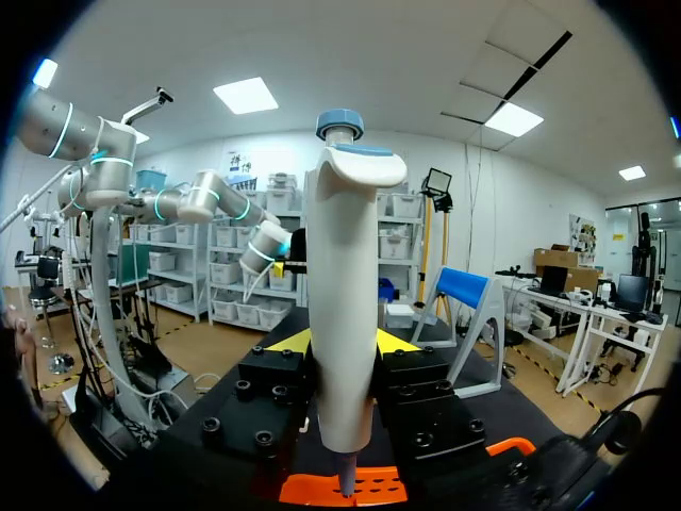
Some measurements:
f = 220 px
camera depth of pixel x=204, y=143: 9.2 ft
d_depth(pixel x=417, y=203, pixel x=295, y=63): 2.3 ft
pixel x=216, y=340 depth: 6.4 ft
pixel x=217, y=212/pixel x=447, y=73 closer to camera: pixel x=447, y=73
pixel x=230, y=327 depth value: 7.6 ft
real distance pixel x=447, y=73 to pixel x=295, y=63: 4.4 ft
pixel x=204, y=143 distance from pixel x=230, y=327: 9.3 ft
